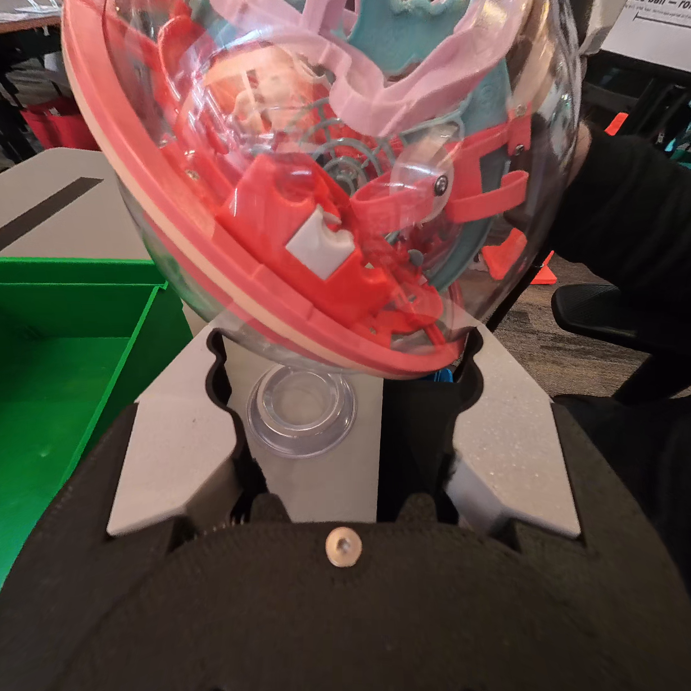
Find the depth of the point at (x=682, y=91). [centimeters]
87.6cm.
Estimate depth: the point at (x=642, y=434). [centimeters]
24.8cm.
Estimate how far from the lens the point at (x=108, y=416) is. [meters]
0.191m.
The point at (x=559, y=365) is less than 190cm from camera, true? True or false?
True.
